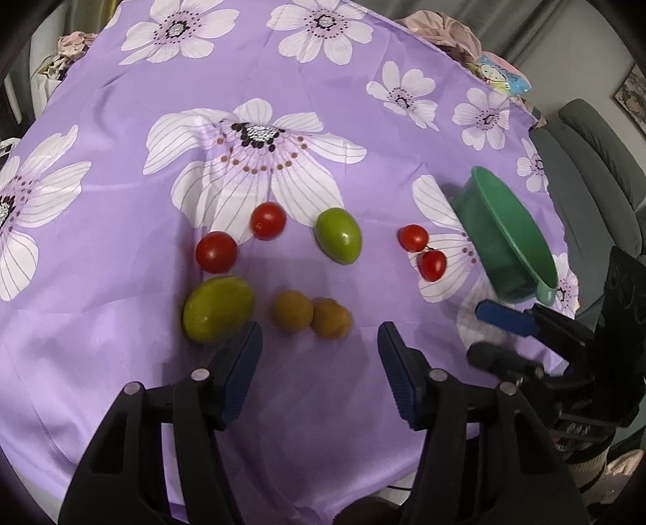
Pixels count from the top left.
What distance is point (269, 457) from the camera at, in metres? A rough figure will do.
Close to 0.11 m.

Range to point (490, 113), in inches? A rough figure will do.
About 21 in from the camera.

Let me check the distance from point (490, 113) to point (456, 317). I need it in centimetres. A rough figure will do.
Straight line: 72 cm.

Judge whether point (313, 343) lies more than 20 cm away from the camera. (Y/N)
N

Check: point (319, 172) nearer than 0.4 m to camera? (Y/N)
Y

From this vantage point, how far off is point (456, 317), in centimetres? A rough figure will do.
Somewhere near 21 cm.

